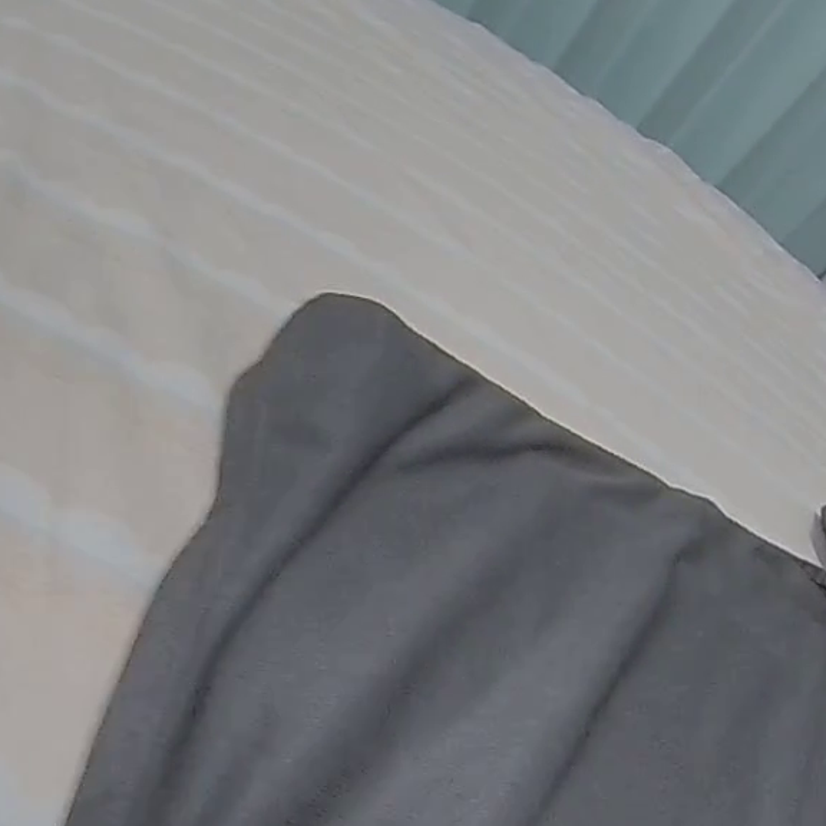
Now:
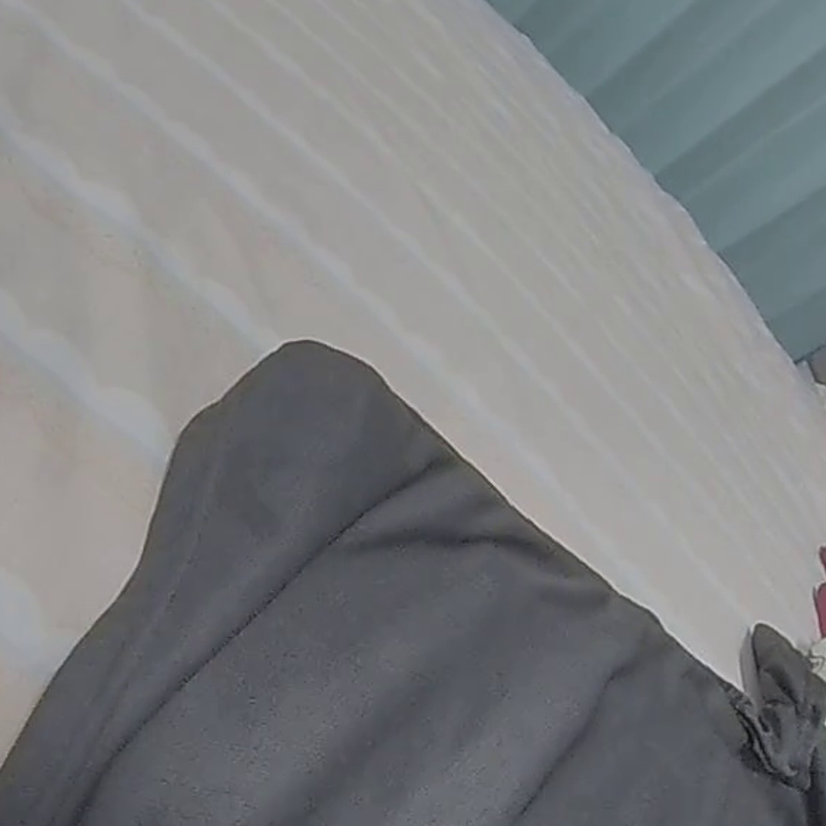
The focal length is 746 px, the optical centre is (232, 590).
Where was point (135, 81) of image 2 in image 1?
[127, 123]
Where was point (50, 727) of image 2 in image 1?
[159, 629]
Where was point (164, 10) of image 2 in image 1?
[138, 62]
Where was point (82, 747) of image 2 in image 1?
[190, 643]
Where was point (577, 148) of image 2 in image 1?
[549, 112]
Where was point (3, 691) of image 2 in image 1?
[113, 608]
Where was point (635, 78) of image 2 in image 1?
[596, 36]
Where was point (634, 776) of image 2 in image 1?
[722, 646]
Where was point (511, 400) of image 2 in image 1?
[528, 333]
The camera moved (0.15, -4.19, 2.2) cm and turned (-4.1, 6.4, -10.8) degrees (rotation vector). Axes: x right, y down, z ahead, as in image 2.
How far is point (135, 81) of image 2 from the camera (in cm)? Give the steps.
Match in image 1: (127, 123)
Lens distortion: too large to triangulate
Depth by eye ≈ 30.0 cm
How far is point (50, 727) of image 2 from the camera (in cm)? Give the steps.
Match in image 1: (159, 629)
Lens distortion: small
Corrected for the turn = (159, 629) rotated by (4.1, -6.4, 10.8) degrees = (73, 554)
Parallax in y = 554 − 727 = -173 px
Pixels from centre = 554 − 590 = -36 px
Depth = (focal length × move down − pixels from centre × move ahead) ÷ parallax = (746 × (-4.19) − (-36) × 2.2) ÷ (-173) = (-3125.74 − (-79.2)) ÷ (-173) = -3046.54 ÷ (-173) = 17.6 cm
